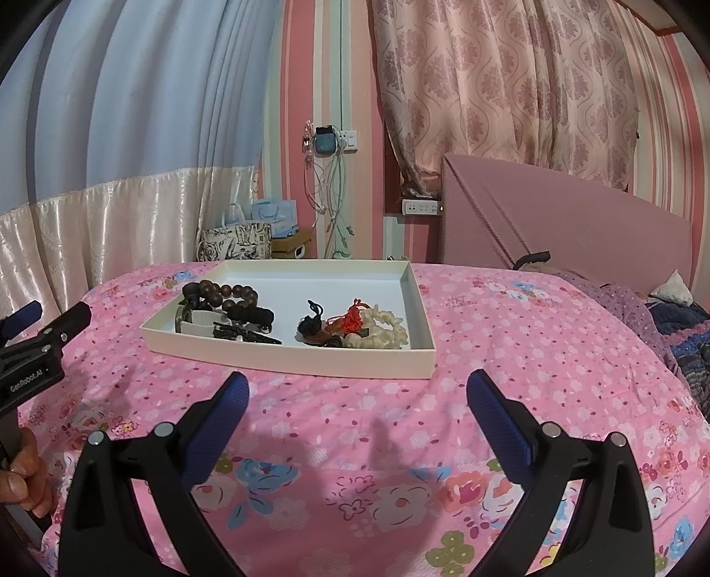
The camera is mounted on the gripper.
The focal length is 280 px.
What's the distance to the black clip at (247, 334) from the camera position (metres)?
0.264m
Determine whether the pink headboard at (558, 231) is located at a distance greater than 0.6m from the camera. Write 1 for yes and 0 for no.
1
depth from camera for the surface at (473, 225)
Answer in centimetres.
97.1cm
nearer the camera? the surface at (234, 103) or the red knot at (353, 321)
The red knot at (353, 321)
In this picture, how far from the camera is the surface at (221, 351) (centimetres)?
24.8cm
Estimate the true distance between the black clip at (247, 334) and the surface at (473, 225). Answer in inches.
37.2in
